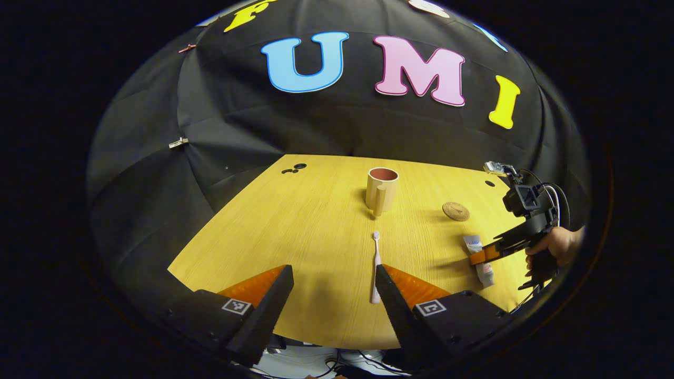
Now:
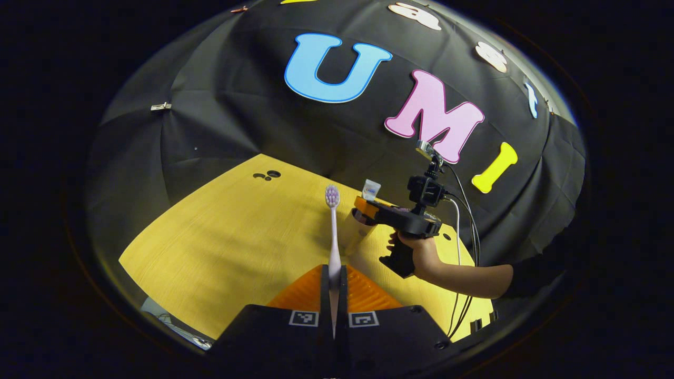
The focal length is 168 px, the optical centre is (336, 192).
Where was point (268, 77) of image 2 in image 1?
[260, 88]
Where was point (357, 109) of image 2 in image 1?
[346, 85]
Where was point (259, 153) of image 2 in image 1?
[284, 154]
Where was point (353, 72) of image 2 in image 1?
[325, 58]
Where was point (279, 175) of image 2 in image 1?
[305, 165]
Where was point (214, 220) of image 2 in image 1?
[254, 211]
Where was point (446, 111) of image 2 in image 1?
[425, 61]
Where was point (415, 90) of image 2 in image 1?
[386, 53]
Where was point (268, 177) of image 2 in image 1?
[295, 170]
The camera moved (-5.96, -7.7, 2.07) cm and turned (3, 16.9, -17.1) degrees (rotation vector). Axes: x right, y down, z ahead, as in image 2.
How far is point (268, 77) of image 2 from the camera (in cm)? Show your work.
Match in image 1: (260, 88)
Lens distortion: too large to triangulate
Depth by eye ≈ 41.7 cm
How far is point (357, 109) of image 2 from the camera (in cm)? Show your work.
Match in image 1: (346, 85)
Lens distortion: too large to triangulate
Depth by eye ≈ 48.9 cm
